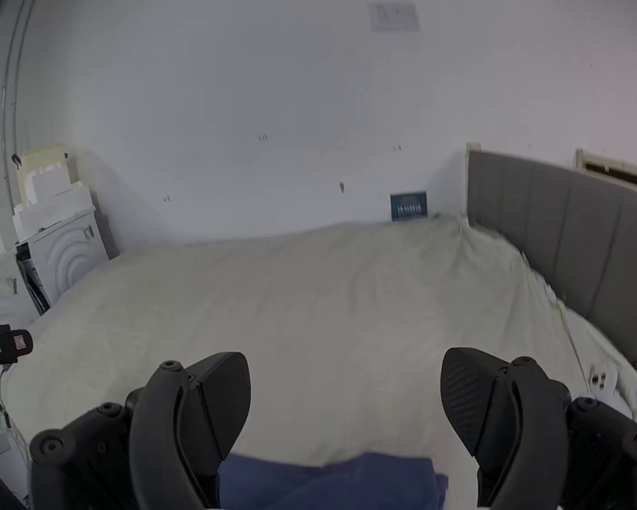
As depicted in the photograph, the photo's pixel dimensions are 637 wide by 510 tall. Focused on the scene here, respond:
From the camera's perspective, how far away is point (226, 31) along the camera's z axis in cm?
87.4

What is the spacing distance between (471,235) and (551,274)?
35.9 cm

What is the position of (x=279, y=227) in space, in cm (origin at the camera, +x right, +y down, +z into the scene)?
(-19.6, -13.6, 127.8)

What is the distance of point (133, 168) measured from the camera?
1230 mm

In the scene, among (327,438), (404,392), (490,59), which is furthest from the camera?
(490,59)

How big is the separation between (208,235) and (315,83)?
955mm

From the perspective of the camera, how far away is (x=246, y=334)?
58.2 cm

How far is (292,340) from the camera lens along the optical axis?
547 mm

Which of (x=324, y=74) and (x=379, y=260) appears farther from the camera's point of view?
(x=324, y=74)

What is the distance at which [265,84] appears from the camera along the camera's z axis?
0.99 m

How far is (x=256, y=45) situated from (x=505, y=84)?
122.9 cm

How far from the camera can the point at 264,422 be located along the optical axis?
37.5 centimetres

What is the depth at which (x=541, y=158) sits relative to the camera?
94.4cm

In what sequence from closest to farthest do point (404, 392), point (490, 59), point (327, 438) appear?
point (327, 438), point (404, 392), point (490, 59)

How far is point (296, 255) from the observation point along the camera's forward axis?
959 mm

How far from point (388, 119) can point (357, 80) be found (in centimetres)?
23.0

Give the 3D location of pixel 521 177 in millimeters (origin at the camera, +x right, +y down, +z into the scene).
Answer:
(595, -222, 565)

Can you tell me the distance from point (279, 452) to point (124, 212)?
1.69 m

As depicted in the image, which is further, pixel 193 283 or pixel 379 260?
pixel 193 283

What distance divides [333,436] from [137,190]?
1616mm

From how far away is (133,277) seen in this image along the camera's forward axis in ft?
3.19

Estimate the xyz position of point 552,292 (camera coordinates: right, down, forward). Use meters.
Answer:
(0.539, 0.100, 0.419)
